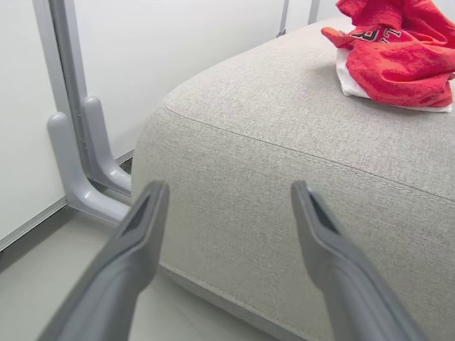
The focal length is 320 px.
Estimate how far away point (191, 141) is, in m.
0.35
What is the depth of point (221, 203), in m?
0.34
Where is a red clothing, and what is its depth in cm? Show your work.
Location: (409, 45)
Endpoints: (360, 87), (437, 8)
Size in pixels = sqrt((437 - 360)^2 + (87 - 8)^2) = 110 px
Real size: about 10.8 cm
Distance = focal length * real size / size in pixels = 320 * 10.8 / 110 = 31.4 cm
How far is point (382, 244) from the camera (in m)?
0.27
